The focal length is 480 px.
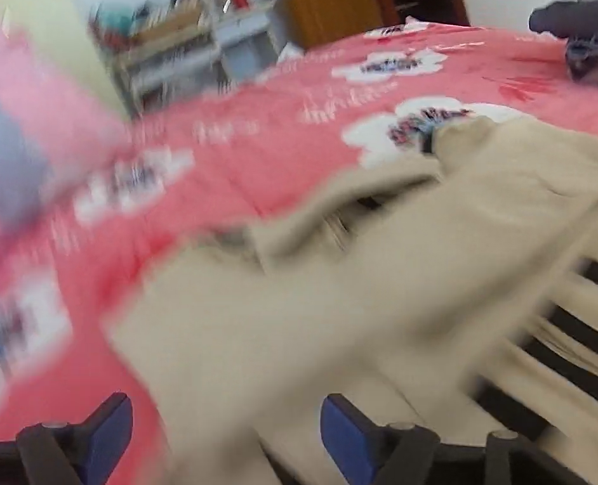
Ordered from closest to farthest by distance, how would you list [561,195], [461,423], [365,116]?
[461,423], [561,195], [365,116]

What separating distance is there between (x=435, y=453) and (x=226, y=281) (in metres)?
0.318

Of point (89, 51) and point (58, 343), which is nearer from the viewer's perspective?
point (58, 343)

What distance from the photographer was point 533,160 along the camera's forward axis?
396 mm

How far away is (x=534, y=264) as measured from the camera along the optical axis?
0.291m

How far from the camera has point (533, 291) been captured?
0.903 ft

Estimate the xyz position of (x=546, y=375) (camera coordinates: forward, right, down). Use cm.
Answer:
(22.6, 13.7, 6.7)

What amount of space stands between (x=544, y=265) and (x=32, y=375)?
450 mm

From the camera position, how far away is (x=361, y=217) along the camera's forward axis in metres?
0.424

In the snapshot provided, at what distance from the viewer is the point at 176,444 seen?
245mm

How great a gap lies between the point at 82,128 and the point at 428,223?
2.297 ft

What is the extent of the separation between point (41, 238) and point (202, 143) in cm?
33.7

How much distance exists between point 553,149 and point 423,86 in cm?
40.0

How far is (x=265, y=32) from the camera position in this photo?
223.9 cm

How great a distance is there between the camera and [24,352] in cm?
43.1

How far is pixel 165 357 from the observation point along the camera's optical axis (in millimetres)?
326

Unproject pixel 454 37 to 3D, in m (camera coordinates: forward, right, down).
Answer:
(1.050, 0.395, -0.507)

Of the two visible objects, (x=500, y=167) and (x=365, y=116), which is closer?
(x=500, y=167)

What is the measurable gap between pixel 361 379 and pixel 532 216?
0.613 ft

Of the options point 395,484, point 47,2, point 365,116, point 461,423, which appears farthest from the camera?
point 47,2

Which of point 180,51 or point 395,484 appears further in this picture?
point 180,51

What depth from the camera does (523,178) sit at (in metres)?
0.375

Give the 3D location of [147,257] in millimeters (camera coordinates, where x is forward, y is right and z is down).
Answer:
(525, -173, 16)
